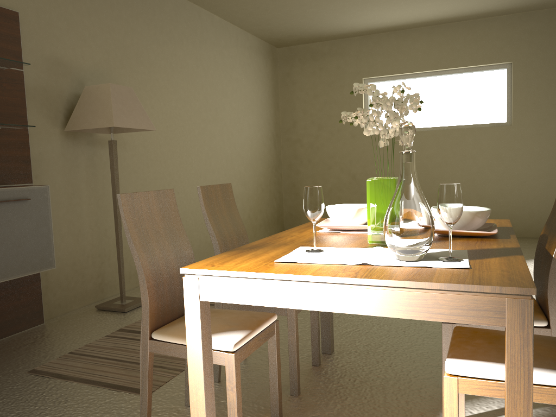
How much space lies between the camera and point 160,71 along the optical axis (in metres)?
4.95

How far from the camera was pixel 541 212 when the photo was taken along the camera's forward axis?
6.47m

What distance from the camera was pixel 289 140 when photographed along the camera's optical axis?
779 centimetres

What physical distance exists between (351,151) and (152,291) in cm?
587

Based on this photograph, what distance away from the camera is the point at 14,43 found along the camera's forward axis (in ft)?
11.1

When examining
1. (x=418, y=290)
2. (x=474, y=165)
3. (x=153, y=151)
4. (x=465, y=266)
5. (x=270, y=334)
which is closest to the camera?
(x=418, y=290)

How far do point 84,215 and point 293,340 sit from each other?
247 cm

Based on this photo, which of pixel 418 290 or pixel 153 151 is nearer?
pixel 418 290

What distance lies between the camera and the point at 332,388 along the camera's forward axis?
7.79ft

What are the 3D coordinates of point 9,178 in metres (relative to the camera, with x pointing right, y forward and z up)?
(-1.86, 3.33, 0.21)

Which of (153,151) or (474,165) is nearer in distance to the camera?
(153,151)

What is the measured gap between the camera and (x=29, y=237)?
3.08 m

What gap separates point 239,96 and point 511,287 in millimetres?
5751

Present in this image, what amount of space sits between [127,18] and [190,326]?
151 inches

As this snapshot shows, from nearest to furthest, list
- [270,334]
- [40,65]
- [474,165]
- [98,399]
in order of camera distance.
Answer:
[270,334]
[98,399]
[40,65]
[474,165]

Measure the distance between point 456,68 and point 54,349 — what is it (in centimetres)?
611

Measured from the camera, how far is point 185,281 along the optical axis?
1528mm

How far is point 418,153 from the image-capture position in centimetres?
702

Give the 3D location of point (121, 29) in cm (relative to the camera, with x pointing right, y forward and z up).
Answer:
(-144, 442, 165)

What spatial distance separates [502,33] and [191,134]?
4375 mm

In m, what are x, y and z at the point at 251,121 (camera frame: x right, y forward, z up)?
(-0.38, 6.86, 1.24)

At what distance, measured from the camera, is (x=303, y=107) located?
7650 mm

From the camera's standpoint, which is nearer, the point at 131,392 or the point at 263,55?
the point at 131,392
